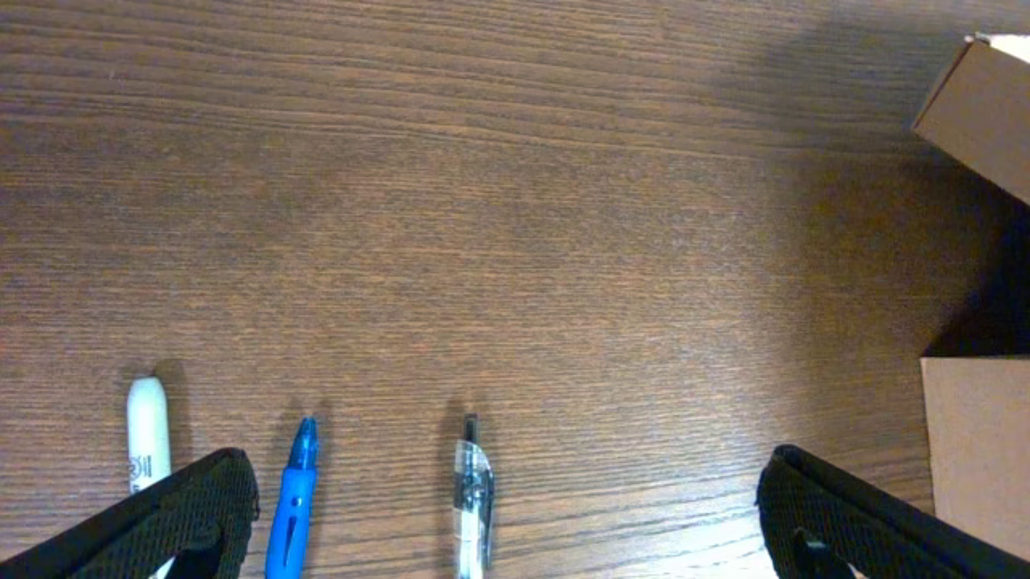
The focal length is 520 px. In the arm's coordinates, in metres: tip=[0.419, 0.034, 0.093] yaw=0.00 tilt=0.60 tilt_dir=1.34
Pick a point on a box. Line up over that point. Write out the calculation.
Box: pixel (974, 114)
Going straight down, the gripper lands at: (471, 414)
Offset right in the picture ≈ 0.194 m
Offset up in the picture ≈ 0.117 m
Picture right, in the arm's axes = (cos(yaw), sin(yaw)) = (cos(0.00), sin(0.00)) = (1.000, 0.000)
Picture up, in the arm's axes = (-sin(yaw), cos(yaw)) = (0.000, 1.000)
Move = offset right × picture right + offset up × picture up = 0.194 × (1.000, 0.000) + 0.117 × (0.000, 1.000) = (0.194, 0.117) m
New position = tip + move = (0.419, 0.034) + (0.194, 0.117) = (0.613, 0.151) m
Distance to move = √(0.194² + 0.117²) = 0.227 m
Lined up to begin with (within 0.02 m)? 0.227 ≥ 0.02, so no
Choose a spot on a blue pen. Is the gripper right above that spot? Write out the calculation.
Blue pen: pixel (287, 541)
Going straight down, the gripper lands at: (471, 414)
Offset right in the picture ≈ -0.061 m
Offset up in the picture ≈ -0.040 m
Picture right, in the arm's axes = (cos(yaw), sin(yaw)) = (cos(0.00), sin(0.00)) = (1.000, 0.000)
Picture up, in the arm's axes = (-sin(yaw), cos(yaw)) = (0.000, 1.000)
Move = offset right × picture right + offset up × picture up = -0.061 × (1.000, 0.000) + (-0.040) × (0.000, 1.000) = (-0.061, -0.040) m
New position = tip + move = (0.419, 0.034) + (-0.061, -0.040) = (0.358, -0.006) m
Distance to move = √((-0.061)² + (-0.040)²) = 0.073 m
Lined up (within 0.02 m)? 0.073 ≥ 0.02, so no
